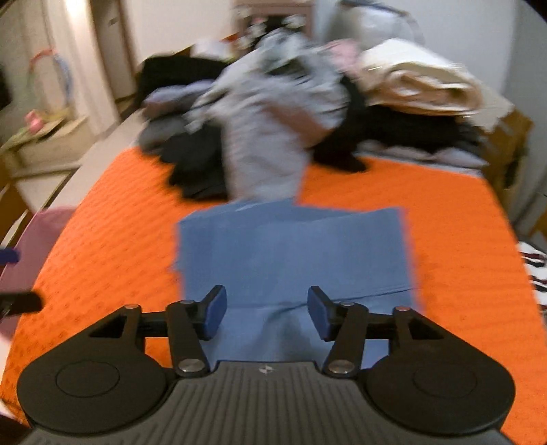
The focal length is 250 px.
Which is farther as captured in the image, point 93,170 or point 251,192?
point 93,170

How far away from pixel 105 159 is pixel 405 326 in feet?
8.244

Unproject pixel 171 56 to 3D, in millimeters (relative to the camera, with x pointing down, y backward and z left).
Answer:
(-338, -383, 190)

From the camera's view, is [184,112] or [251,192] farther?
[184,112]

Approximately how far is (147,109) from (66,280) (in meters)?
0.360

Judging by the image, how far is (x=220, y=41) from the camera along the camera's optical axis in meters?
0.707

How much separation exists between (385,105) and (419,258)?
0.862 feet

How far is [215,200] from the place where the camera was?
356 millimetres

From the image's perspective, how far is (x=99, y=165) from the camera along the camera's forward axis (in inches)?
73.67

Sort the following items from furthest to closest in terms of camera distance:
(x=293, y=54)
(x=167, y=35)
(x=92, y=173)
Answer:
(x=92, y=173) → (x=167, y=35) → (x=293, y=54)

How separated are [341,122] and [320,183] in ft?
0.322

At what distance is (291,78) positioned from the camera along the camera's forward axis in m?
0.328

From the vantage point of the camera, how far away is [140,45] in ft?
2.849

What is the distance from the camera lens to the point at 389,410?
0.035 metres

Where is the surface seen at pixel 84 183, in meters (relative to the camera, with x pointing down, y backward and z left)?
(-0.397, -1.707, 1.567)

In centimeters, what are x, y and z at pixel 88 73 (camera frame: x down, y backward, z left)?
(-157.2, -167.6, 180.8)

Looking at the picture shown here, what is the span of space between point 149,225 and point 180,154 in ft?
0.361

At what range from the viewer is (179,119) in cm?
43.2

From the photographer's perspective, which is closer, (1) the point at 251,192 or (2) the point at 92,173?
(1) the point at 251,192

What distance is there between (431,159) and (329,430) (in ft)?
1.659

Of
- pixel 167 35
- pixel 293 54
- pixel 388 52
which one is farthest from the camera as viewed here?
pixel 167 35

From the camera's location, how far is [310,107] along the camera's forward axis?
1.019 feet

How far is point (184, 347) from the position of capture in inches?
2.52
